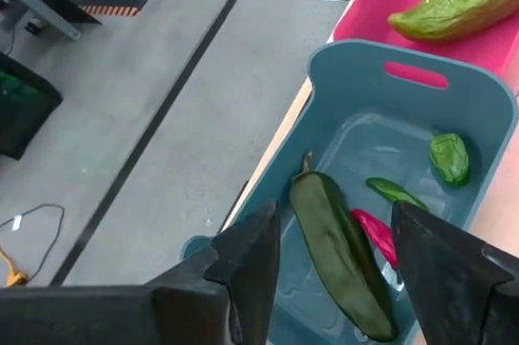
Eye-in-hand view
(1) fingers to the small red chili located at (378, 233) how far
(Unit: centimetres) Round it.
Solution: The fingertips are 15 centimetres from the small red chili located at (378, 233).
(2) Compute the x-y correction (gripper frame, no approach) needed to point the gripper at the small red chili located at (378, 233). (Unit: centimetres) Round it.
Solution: The alignment correction needed for the small red chili located at (378, 233) in the tool frame is 4 centimetres right and 8 centimetres down.
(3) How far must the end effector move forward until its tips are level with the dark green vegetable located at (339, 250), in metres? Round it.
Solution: 0.10 metres in the pointing direction.
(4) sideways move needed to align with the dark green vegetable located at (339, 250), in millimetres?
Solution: About 13 millimetres right.
